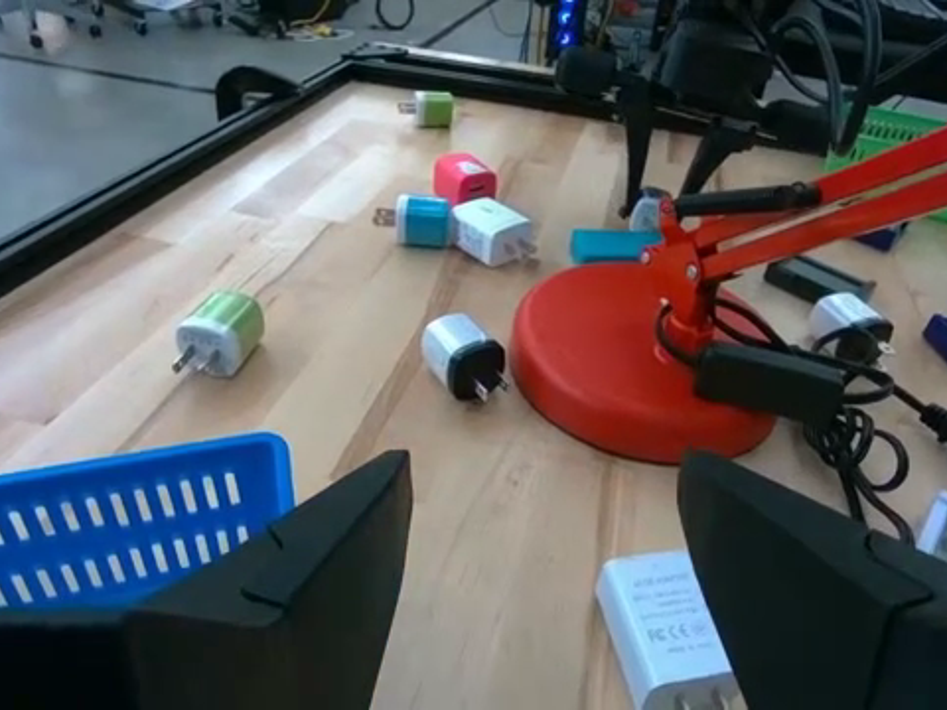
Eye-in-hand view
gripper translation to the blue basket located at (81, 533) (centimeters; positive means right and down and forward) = [-14, 7, 8]
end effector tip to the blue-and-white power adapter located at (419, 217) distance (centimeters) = 34
